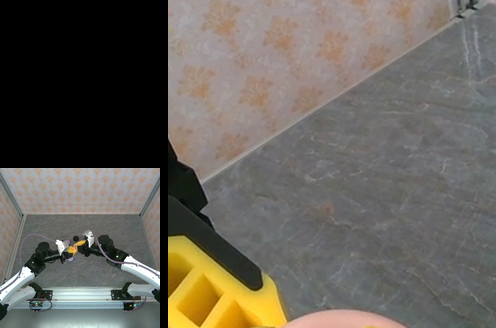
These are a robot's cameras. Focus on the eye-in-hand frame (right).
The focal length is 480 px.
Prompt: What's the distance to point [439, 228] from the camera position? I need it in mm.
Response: About 478 millimetres

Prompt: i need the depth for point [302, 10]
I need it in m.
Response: About 0.710 metres

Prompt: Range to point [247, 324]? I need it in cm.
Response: About 12.3 centimetres

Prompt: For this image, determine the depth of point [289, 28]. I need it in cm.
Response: About 71.3 centimetres

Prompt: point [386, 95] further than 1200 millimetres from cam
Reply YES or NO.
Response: NO

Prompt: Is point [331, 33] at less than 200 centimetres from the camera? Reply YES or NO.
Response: YES

